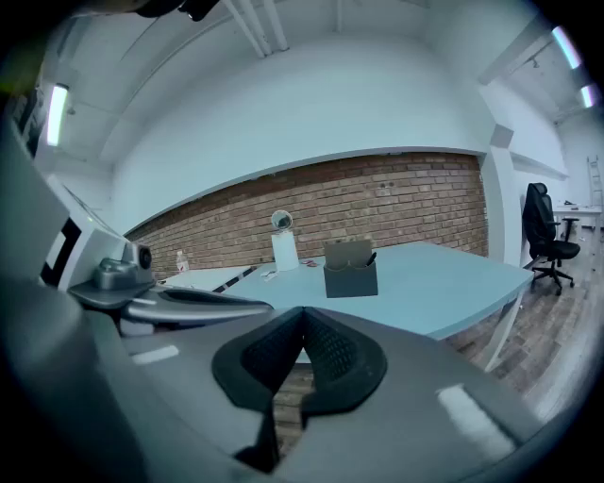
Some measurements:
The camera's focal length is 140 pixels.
Operator: How far is the pen holder from me, looking through this camera? Roughly is fine.
Robot: ~40 centimetres
